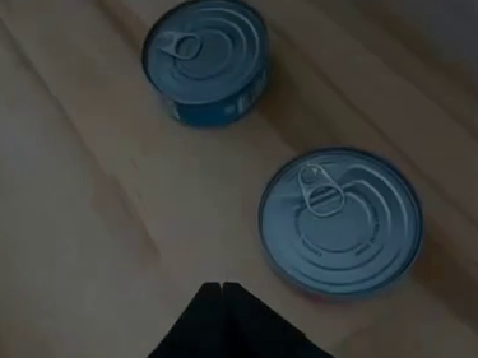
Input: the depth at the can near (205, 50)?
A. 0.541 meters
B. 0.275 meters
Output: B.
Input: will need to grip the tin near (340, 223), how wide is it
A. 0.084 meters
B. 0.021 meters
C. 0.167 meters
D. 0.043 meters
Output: A.
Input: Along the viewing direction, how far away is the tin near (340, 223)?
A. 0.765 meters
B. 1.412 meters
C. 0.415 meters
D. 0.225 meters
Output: D.
